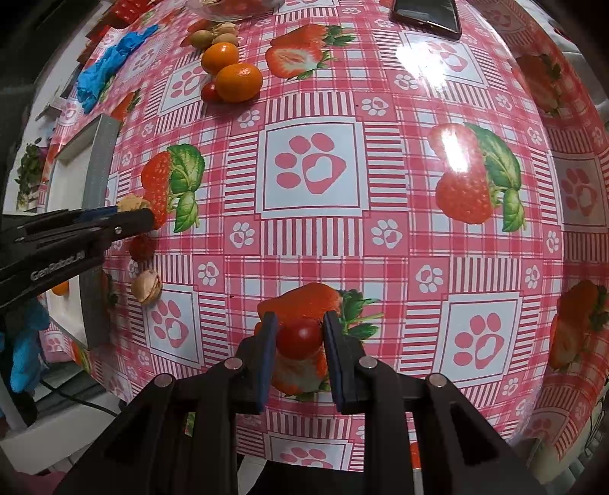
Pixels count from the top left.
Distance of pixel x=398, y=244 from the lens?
The camera is 14.0 centimetres from pixel x=398, y=244.
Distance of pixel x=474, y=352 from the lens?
The camera is 12.7 centimetres from pixel x=474, y=352.
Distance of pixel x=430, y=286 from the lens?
The camera is 13.6 centimetres from pixel x=430, y=286.
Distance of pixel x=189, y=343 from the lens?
The camera is 17.8 centimetres from pixel x=189, y=343.
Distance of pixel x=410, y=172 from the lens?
The camera is 13.6 centimetres from pixel x=410, y=172.
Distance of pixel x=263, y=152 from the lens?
The camera is 15.8 centimetres from pixel x=263, y=152.
